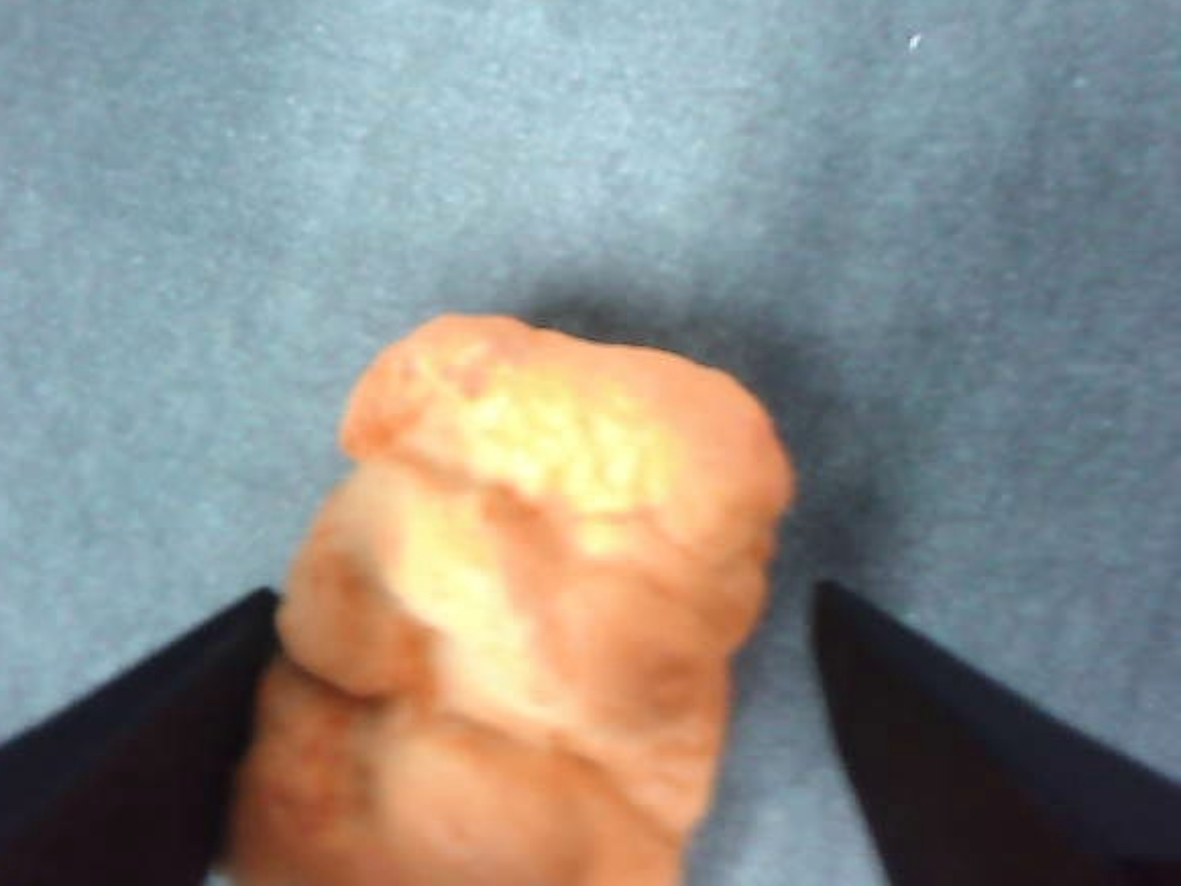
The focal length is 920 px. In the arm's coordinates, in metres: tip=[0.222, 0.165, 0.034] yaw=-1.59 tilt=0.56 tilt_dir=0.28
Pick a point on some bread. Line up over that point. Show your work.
Bread: pixel (526, 589)
Where the gripper would land: (552, 615)
Gap right in the picture ≈ 0.001 m
Gap up in the picture ≈ 0.004 m
Picture right, in the arm's axes = (cos(yaw), sin(yaw)) = (cos(-1.59), sin(-1.59)) = (-0.019, -1.000)
Picture up, in the arm's axes = (-sin(yaw), cos(yaw)) = (1.000, -0.019)
Move = gap right × picture right + gap up × picture up = 0.001 × (-0.019, -1.000) + 0.004 × (1.000, -0.019) = (0.004, -0.001) m
Goal = tip + move = (0.222, 0.165) + (0.004, -0.001) = (0.226, 0.164) m
Length of the move = √(0.004² + (-0.001)²) = 0.004 m
Lined up to begin with (within 0.02 m)? 0.004 < 0.02, so yes
